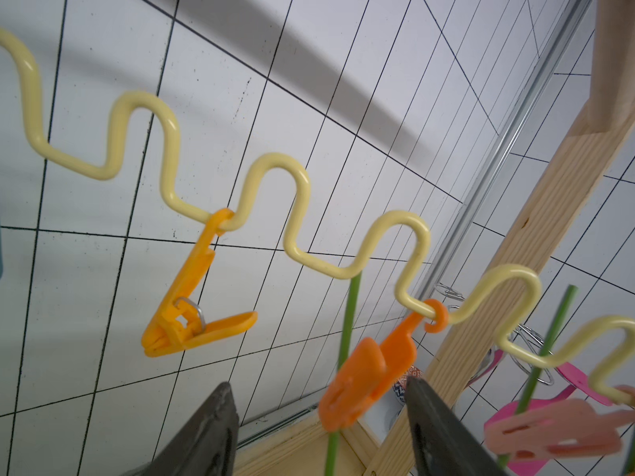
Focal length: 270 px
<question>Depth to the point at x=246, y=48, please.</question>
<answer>The camera sees the point at x=246, y=48 at a depth of 21.6 centimeters.</answer>
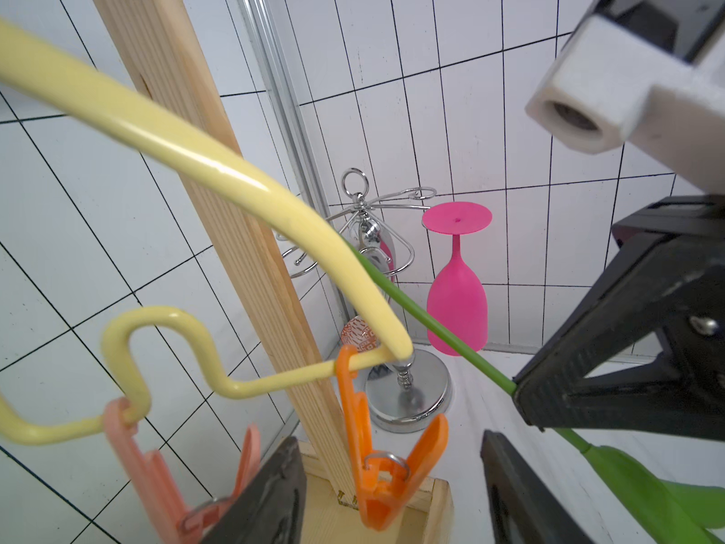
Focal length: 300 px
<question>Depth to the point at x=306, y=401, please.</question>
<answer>The camera sees the point at x=306, y=401 at a depth of 29.1 centimeters.</answer>
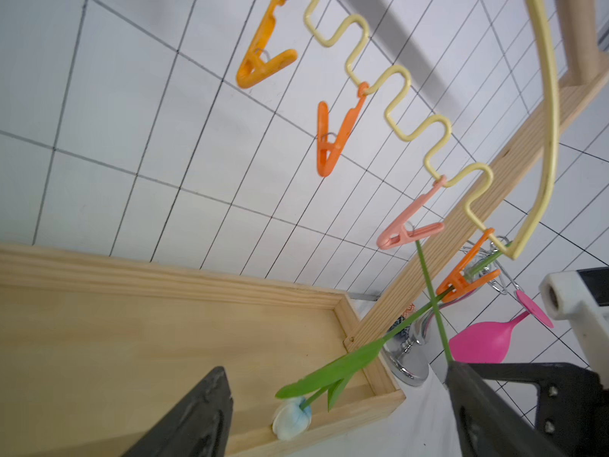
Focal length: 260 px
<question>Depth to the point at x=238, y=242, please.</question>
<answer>The camera sees the point at x=238, y=242 at a depth of 48.1 centimeters.</answer>
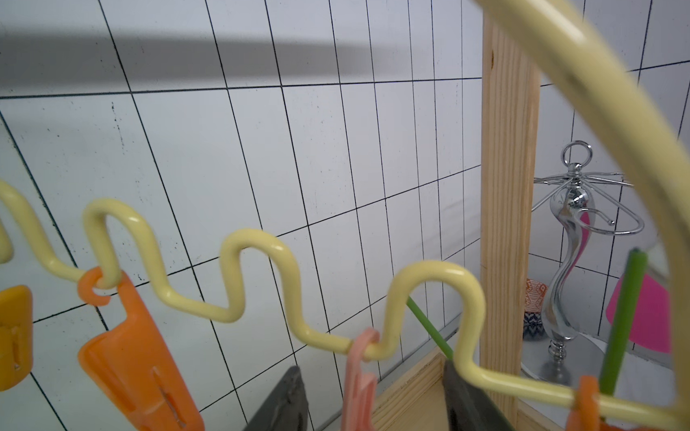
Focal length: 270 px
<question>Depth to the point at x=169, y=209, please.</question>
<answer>The camera sees the point at x=169, y=209 at a depth of 28.0 centimeters.</answer>
